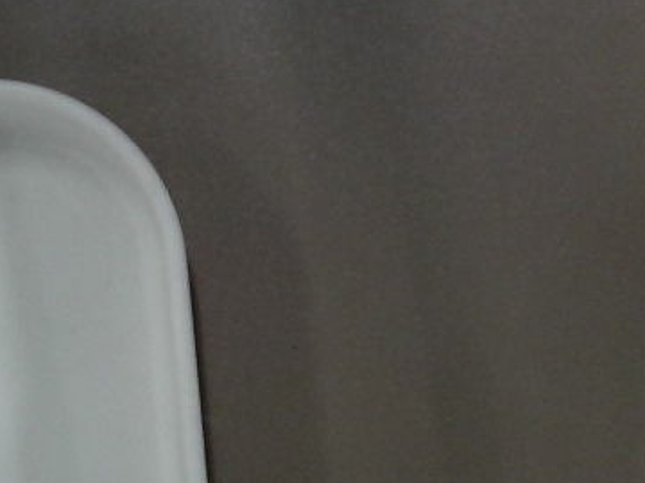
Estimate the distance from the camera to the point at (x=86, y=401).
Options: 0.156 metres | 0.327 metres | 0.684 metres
0.156 metres
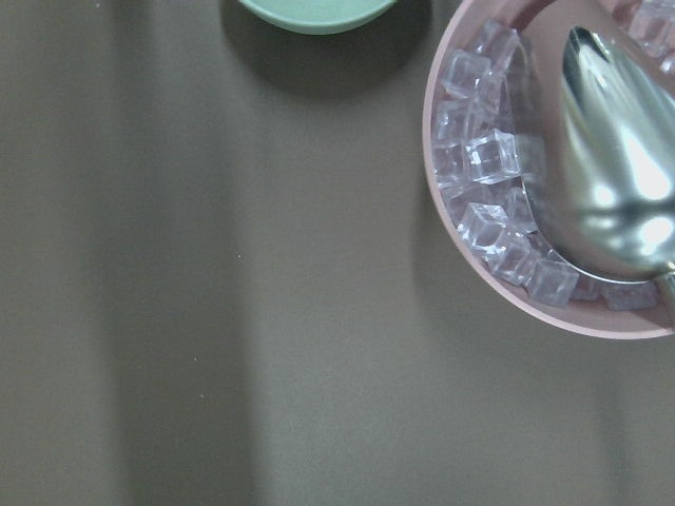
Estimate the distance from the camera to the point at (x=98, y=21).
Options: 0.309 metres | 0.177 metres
0.309 metres
